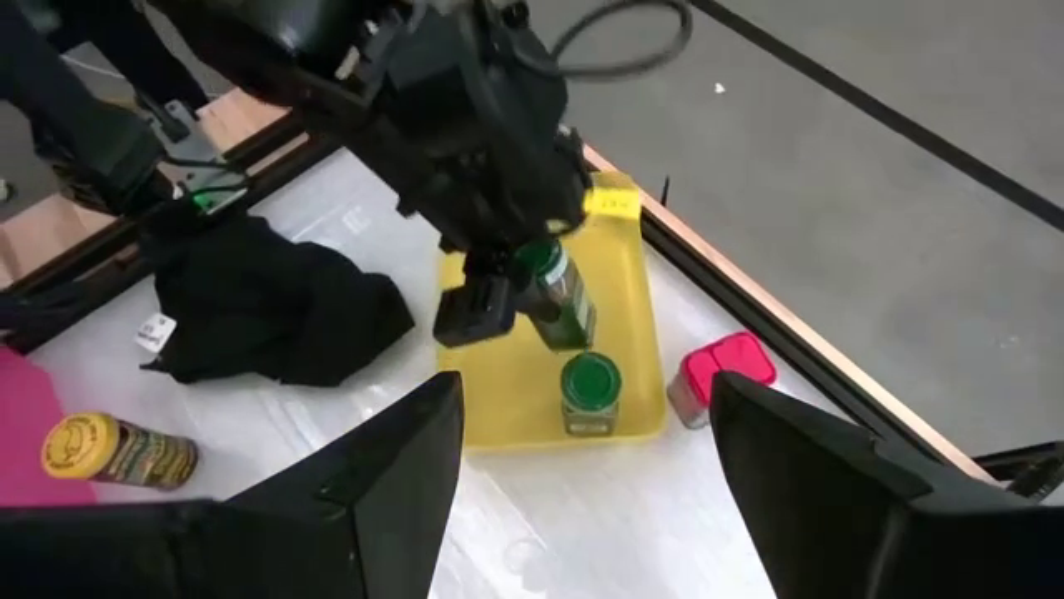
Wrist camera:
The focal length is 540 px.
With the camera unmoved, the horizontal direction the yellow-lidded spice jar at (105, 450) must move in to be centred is right.
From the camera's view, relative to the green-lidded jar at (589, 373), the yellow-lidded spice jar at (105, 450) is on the left.
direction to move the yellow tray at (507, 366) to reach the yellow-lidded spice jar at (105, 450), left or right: left
